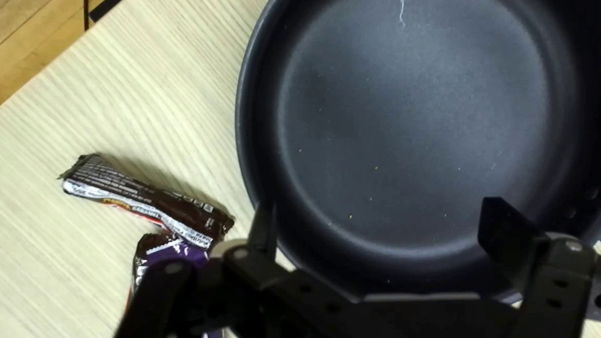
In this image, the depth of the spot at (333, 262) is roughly 0.293 metres.
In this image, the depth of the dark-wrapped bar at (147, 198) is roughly 0.275 metres.
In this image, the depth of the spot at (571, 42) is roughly 0.279 metres.
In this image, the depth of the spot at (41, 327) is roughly 0.323 metres.
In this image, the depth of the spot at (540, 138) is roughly 0.308 metres.
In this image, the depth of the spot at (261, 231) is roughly 0.131 metres.
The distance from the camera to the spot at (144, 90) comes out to 0.291 metres.
